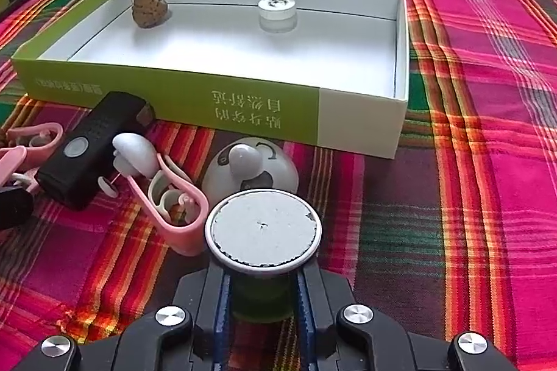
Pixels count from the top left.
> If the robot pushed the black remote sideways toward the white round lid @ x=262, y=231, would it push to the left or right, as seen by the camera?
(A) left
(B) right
(B) right
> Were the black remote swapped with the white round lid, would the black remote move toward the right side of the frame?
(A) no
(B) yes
(B) yes
